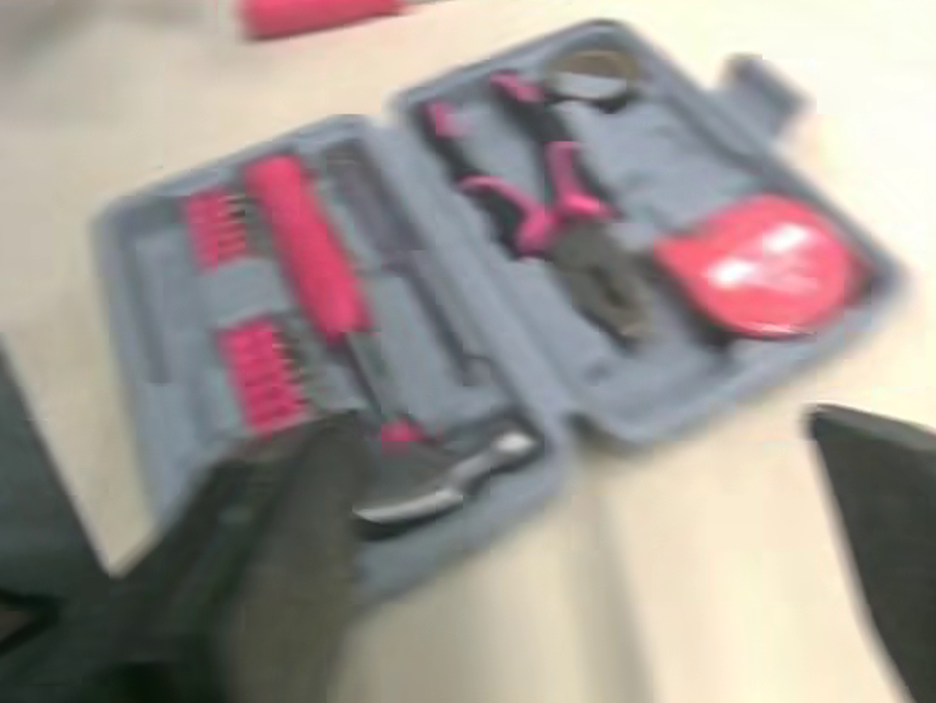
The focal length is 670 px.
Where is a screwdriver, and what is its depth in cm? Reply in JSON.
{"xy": [315, 257], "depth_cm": 25.4}
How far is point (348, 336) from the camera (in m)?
0.232
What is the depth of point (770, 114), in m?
0.294
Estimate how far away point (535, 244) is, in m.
0.246
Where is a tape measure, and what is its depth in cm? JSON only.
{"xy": [766, 269], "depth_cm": 24.3}
